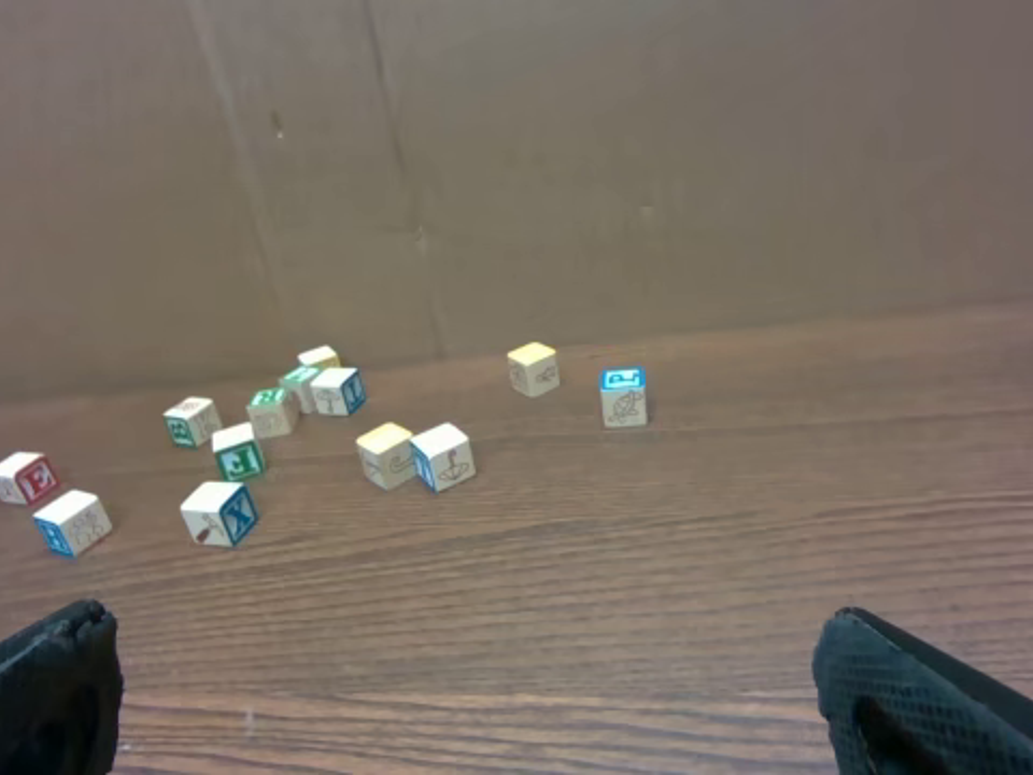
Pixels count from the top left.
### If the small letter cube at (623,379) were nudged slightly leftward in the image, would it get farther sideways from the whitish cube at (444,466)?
No.

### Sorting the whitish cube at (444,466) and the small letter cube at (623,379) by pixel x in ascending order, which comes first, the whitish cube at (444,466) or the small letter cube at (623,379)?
The whitish cube.

